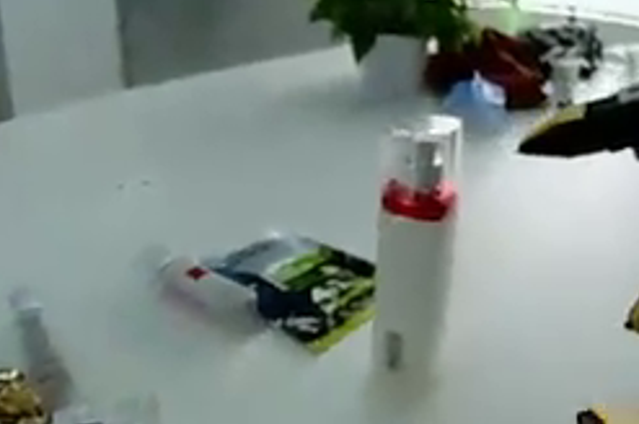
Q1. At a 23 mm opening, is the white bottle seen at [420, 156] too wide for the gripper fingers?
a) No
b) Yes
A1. b

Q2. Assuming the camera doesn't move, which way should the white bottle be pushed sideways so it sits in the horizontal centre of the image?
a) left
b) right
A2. a

